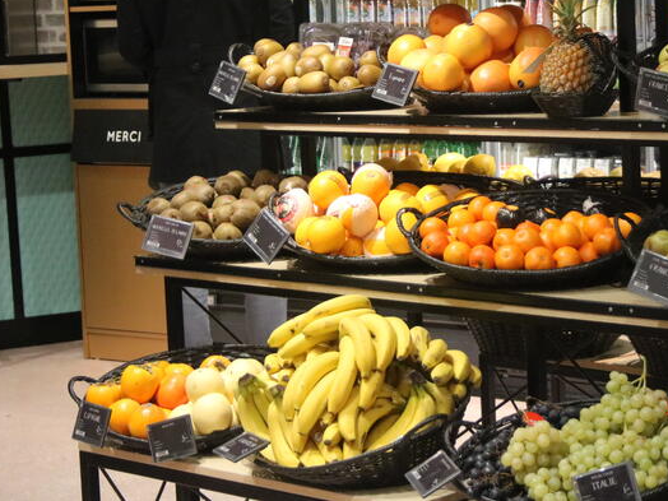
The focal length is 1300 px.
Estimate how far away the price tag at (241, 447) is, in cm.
305.1
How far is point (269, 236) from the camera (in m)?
3.49
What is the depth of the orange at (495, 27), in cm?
350.0
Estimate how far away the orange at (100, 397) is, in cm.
334.8
